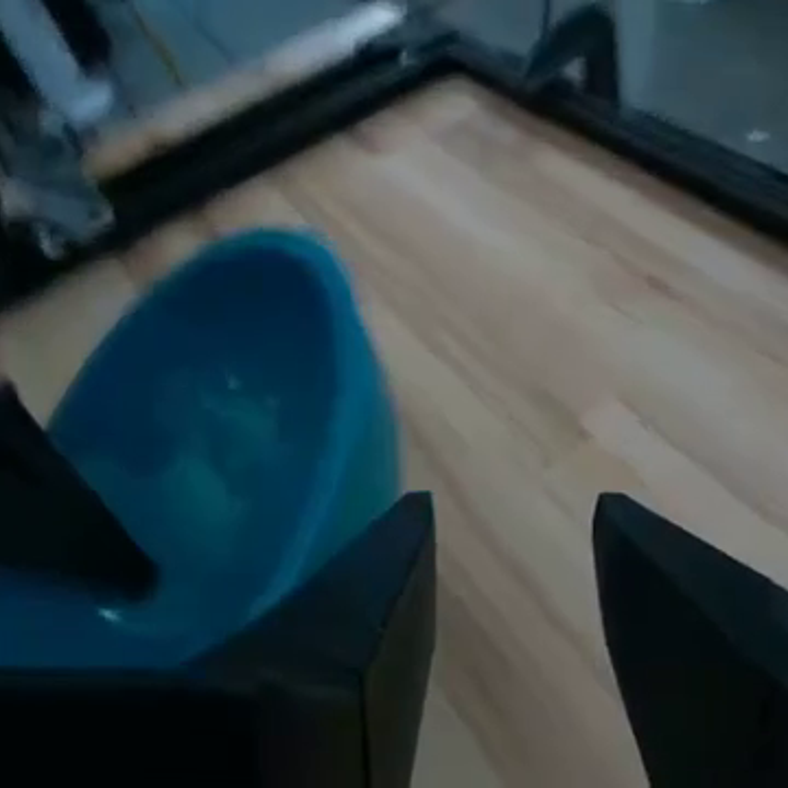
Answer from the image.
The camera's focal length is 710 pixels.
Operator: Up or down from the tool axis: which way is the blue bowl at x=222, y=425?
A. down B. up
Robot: A
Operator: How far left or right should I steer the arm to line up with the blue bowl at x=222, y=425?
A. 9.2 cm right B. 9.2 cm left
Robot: B
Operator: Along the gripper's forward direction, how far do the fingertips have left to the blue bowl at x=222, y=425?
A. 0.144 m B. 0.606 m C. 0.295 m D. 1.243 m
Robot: A
